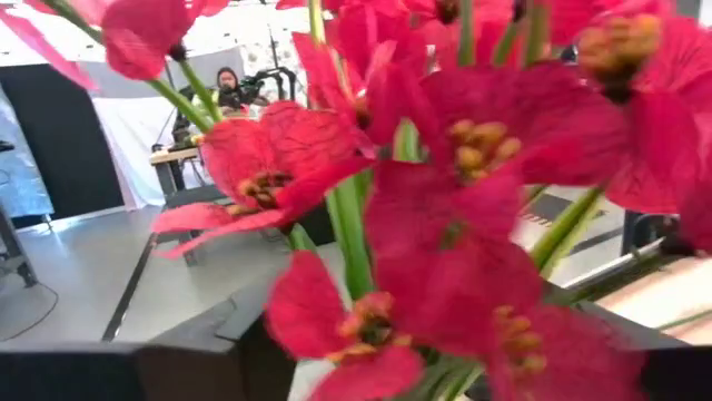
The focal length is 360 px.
Operator: The point at [78, 172] is how far from the camera (m)? Roughly is fine. Leave out the unit.
Robot: 3.5
Operator: Which is further into the scene, the point at [49, 265] or the point at [68, 304]?
Robot: point at [49, 265]
Operator: Measure the point at [37, 284] to the point at [78, 172], straight line. Use m. Roughly is fine. Leave out the unit.
Robot: 1.4
